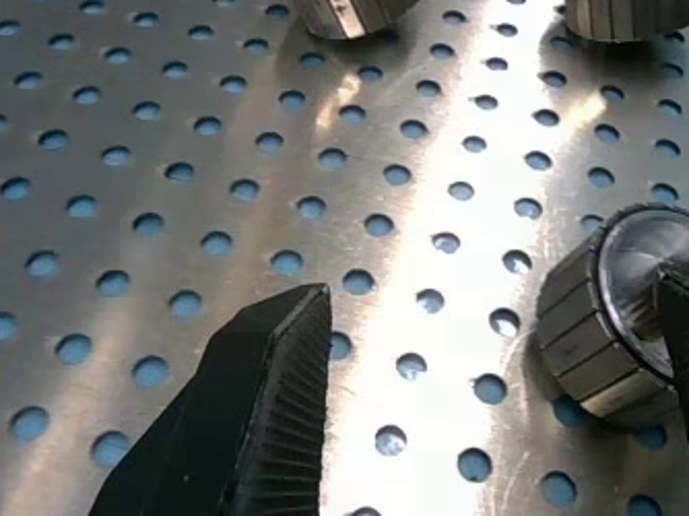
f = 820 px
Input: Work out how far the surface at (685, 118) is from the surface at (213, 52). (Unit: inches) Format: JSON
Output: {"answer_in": 4.8}
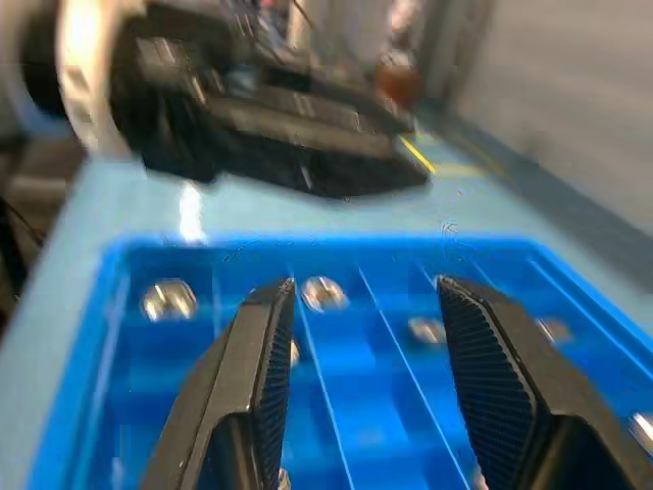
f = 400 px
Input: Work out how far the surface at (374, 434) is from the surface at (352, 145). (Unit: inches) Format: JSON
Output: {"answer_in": 6.6}
